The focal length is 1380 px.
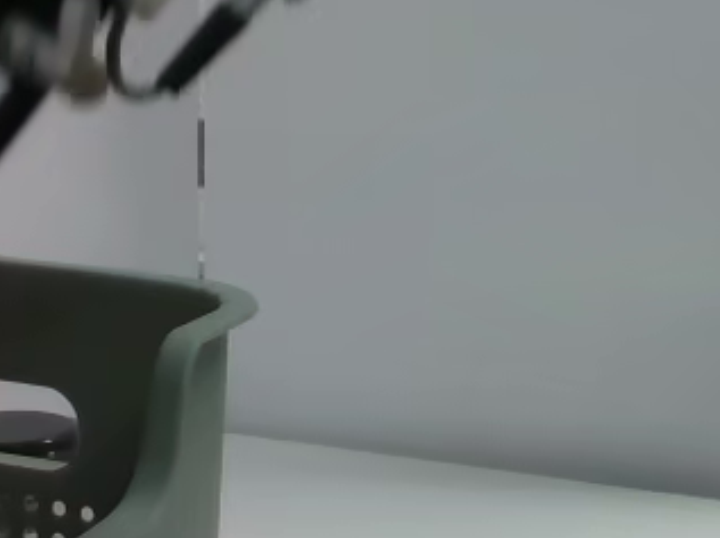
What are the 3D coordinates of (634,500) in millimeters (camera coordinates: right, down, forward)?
(160, 135, 798)

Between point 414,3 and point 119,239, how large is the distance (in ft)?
0.750

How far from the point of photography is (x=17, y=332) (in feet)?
1.374

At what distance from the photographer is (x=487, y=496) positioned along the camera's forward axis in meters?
0.799

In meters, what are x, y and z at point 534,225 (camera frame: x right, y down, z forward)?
(0.107, -0.027, 0.846)

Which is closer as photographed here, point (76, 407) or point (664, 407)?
point (76, 407)

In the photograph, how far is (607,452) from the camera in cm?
85.8

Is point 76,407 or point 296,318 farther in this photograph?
point 296,318

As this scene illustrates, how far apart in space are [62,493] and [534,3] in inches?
19.77

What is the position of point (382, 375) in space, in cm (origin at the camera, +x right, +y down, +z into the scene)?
(1.5, 6.9, 88.8)

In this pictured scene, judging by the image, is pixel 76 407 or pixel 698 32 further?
pixel 698 32

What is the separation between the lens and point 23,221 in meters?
0.813

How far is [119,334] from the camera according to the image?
403 millimetres

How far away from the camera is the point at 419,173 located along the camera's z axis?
0.860 meters

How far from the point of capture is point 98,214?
0.832m

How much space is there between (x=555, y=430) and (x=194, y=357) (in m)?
0.574

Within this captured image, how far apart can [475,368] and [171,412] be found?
56.9cm

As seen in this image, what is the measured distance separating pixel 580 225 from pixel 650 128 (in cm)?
7.2

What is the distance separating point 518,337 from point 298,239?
15.4 cm

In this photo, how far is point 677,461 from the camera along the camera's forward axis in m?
0.848

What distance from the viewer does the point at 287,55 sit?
0.869 m
